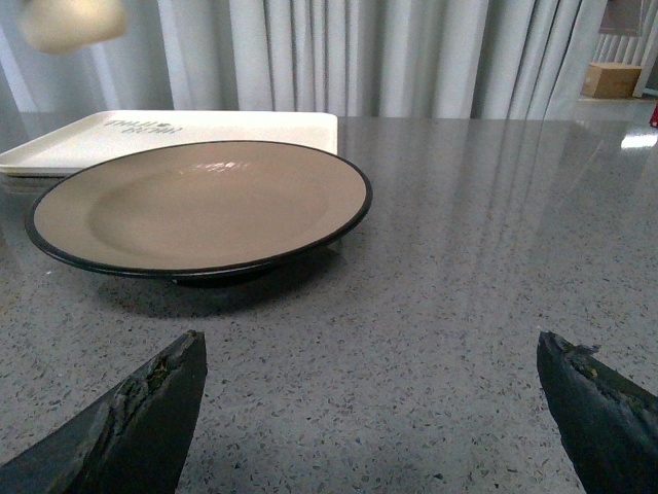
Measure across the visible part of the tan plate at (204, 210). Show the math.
Real size: about 20.9 cm
Edge pixels: (26, 222), (370, 197)
Size in the image = sqrt((370 - 26)^2 + (222 - 197)^2) = 345 px
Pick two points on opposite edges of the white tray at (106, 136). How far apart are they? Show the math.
Real size: about 41.5 cm
Edge pixels: (12, 149), (337, 123)
Size in the image = sqrt((337 - 12)^2 + (149 - 123)^2) = 326 px
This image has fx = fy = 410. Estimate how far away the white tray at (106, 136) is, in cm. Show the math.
Depth = focal length * real size / size in the image = 410 * 41.5 / 326 = 52.2 cm
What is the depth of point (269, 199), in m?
0.33
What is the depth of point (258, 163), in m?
0.36
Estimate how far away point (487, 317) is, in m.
0.24
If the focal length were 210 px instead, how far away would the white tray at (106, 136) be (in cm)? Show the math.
Depth = focal length * real size / size in the image = 210 * 41.5 / 326 = 26.7 cm
